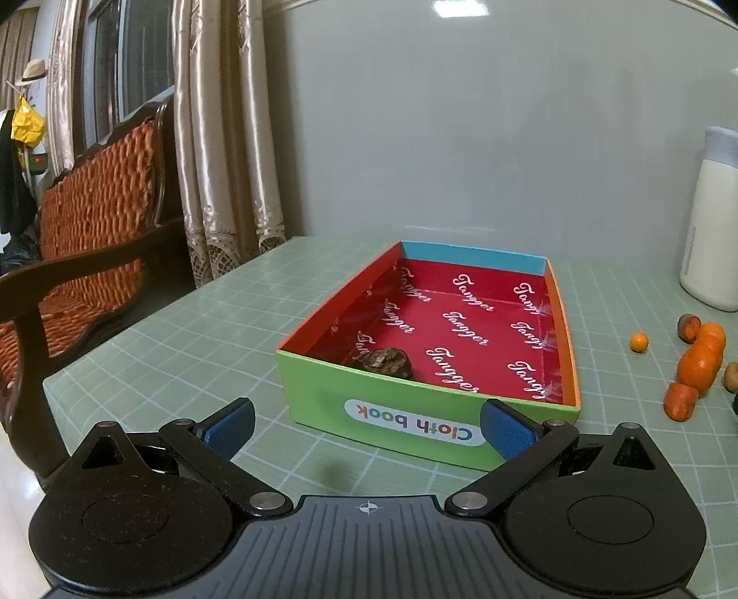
How far is the spot at (398, 262) to the spot at (445, 334)?
1. 0.167 m 2. 0.112 m
Answer: 2
Out of the spot at (445, 334) and the spot at (398, 262), which one is the farther away?
1. the spot at (445, 334) 2. the spot at (398, 262)
Answer: 2
Tell me the distance from the viewpoint to the spot at (572, 328).
1. 0.105 m 2. 0.180 m 3. 0.529 m 4. 0.309 m
Answer: 4
Find out if the spot at (282, 222) is farther than 0.3 m from the camera
1. No 2. Yes
Answer: 2
distance from camera to the spot at (378, 487)?
1. 0.329 m 2. 0.173 m
Answer: 2
